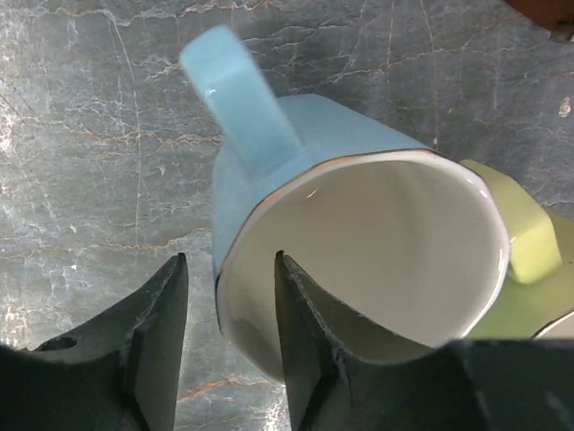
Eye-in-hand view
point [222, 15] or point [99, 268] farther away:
point [99, 268]
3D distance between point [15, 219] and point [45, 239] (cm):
1.8
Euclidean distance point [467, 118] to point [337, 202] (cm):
8.7
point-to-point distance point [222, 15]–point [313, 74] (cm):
5.0
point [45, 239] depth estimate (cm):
20.8
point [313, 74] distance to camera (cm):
20.2
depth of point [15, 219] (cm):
20.0
